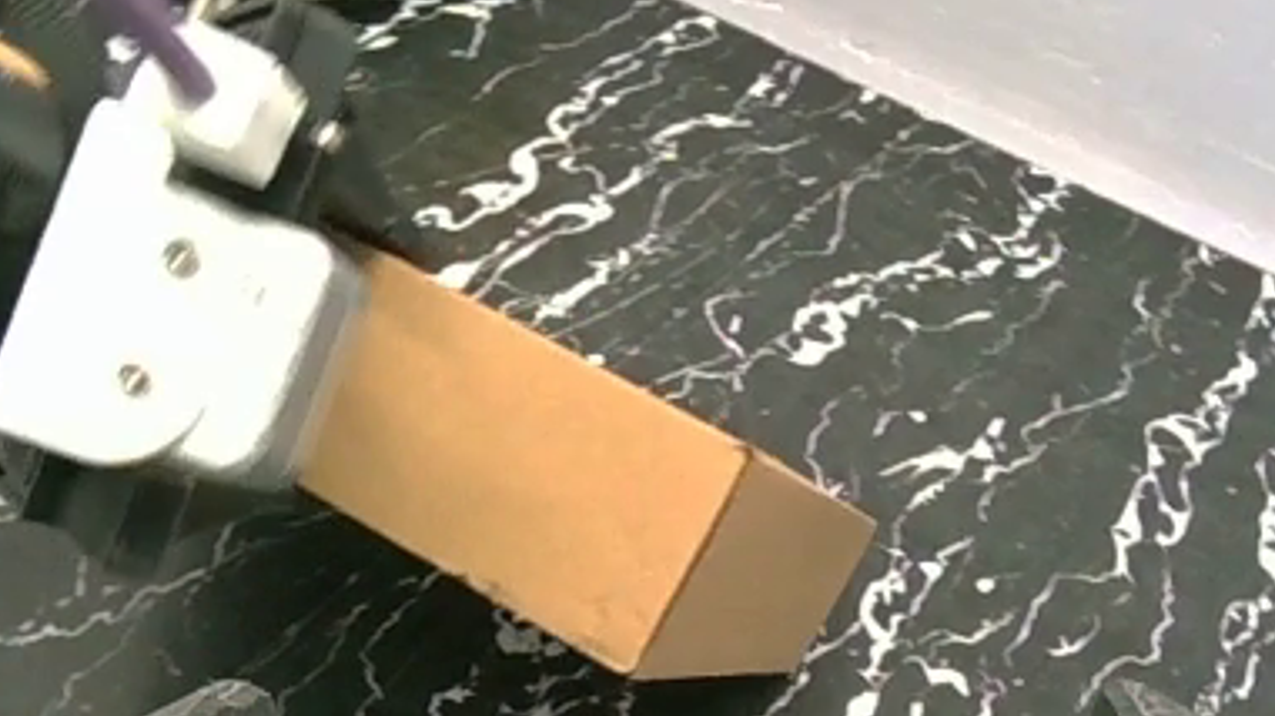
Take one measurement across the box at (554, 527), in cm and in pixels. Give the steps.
Real size ~ 6.0 cm
Opposite edges: (510, 611), (630, 386)
Size in pixels = sqrt((630 - 510)**2 + (611 - 386)**2) = 255 px
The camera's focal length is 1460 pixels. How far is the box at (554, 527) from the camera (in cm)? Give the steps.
Depth = focal length * real size / size in pixels = 1460 * 6.0 / 255 = 34.4 cm
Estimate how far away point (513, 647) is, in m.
0.511
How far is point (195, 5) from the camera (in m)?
0.719
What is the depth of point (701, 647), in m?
0.380
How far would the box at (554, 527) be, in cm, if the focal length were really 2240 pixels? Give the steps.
Depth = focal length * real size / size in pixels = 2240 * 6.0 / 255 = 52.7 cm
